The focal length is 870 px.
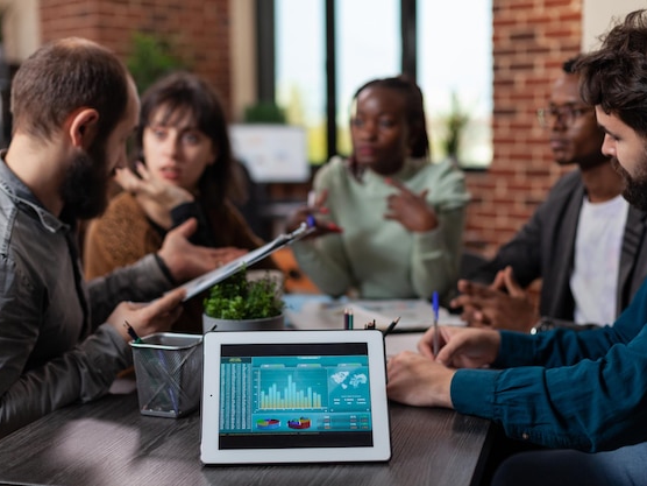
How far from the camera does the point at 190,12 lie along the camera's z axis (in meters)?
5.97

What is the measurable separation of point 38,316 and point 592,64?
1.05m

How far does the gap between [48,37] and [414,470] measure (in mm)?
4725

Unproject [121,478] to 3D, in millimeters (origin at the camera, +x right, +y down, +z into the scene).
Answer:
(-270, 314, 1161)

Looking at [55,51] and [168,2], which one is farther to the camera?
[168,2]

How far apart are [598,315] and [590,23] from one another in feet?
2.66

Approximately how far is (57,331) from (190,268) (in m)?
0.51

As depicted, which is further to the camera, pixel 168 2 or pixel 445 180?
pixel 168 2

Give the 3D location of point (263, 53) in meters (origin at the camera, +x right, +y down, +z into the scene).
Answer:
(-0.44, -1.40, 6.41)

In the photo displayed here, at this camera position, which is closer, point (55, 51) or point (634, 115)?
point (634, 115)

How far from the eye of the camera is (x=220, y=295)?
1.60m

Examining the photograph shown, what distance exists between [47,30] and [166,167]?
338cm

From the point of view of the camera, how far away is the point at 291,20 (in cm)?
628

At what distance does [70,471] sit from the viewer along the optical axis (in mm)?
1182

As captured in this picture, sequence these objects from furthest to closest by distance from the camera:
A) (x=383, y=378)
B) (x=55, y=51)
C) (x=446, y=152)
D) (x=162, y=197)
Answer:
(x=446, y=152), (x=162, y=197), (x=55, y=51), (x=383, y=378)

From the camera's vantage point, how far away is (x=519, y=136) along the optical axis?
5.08 m

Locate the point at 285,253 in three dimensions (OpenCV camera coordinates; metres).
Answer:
(-0.21, 0.06, 4.83)

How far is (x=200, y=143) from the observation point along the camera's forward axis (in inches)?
94.5

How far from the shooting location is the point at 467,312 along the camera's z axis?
2.12 m

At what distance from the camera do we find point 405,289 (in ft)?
8.37

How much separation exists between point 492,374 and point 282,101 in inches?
202

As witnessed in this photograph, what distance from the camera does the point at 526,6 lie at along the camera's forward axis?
495cm

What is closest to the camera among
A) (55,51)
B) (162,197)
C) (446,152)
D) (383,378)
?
(383,378)
